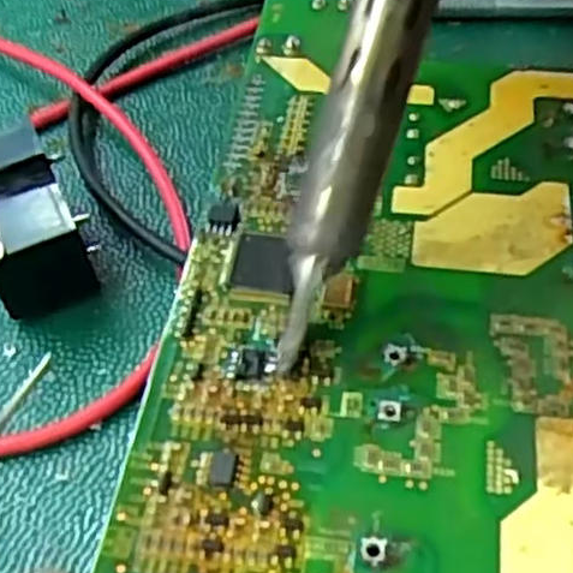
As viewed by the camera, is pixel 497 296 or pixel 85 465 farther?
pixel 85 465

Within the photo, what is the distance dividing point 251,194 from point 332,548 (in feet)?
0.220

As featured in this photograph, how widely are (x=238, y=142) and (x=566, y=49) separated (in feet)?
0.397

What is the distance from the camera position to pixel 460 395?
12.2 centimetres

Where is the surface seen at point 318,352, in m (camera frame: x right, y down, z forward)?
(0.005, 0.010, 0.129)

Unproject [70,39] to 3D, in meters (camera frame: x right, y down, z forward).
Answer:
(-0.063, -0.073, 0.239)

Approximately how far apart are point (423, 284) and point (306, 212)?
2.8cm

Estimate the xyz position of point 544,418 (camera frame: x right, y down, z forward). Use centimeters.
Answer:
(3.8, 1.9, 11.9)

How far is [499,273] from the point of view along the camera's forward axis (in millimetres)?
136

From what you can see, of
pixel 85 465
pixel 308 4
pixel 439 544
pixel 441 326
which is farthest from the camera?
pixel 308 4

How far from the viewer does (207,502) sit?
4.51 inches

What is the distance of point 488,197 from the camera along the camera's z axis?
0.146m

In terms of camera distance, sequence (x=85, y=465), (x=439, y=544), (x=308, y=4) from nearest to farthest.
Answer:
(x=439, y=544)
(x=85, y=465)
(x=308, y=4)

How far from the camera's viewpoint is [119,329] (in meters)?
0.175

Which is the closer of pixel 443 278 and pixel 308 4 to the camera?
pixel 443 278

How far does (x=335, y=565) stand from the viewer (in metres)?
0.109

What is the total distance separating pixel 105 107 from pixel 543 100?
0.350ft

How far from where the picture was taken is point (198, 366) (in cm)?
12.8

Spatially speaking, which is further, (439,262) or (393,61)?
(439,262)

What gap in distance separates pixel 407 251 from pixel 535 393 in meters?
0.033

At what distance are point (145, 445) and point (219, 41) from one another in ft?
0.468

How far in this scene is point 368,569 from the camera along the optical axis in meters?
0.108

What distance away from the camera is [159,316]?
0.177 m
